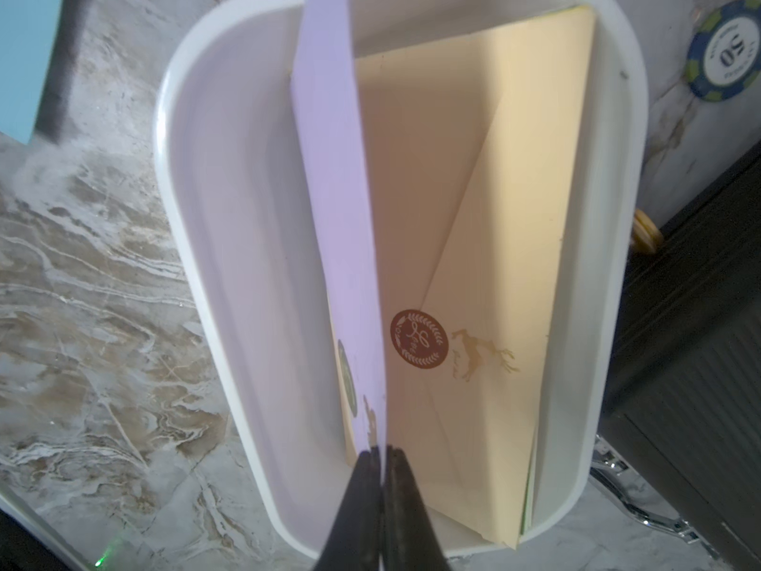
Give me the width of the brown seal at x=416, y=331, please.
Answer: 2.8 centimetres
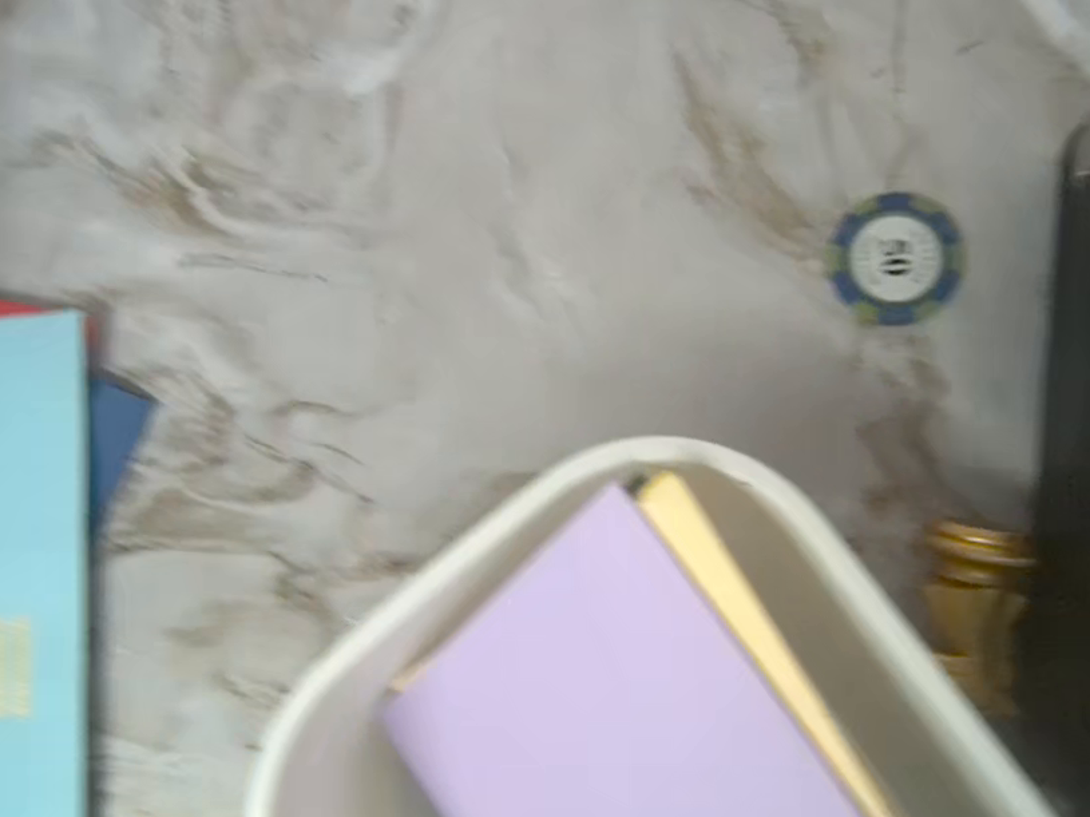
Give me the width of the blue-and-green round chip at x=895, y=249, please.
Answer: 4.1 centimetres
